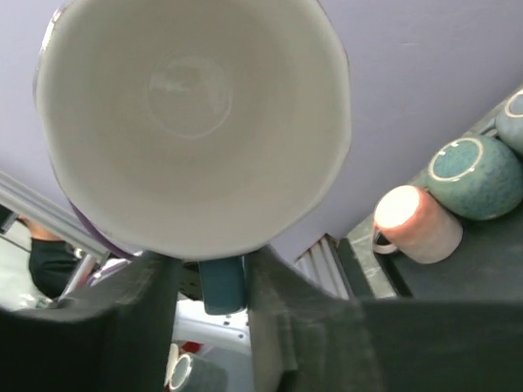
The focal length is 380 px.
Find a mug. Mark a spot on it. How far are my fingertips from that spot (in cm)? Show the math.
Where the fingertips would meet: pixel (211, 234), depth ~ 14.9 cm
Mug: pixel (475, 175), depth ~ 46.6 cm
Forward = object depth - fingertip depth = 46.6 - 14.9 = 31.7 cm
Right of the fingertips ~ 32.0 cm
Down from the fingertips ~ -3.5 cm
Total distance = sqrt(forward**2 + right**2 + down**2) = sqrt(31.7**2 + 32.0**2 + (-3.5)**2) = 45.2 cm
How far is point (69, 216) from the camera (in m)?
0.758
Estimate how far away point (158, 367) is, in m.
0.094
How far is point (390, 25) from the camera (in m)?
0.590
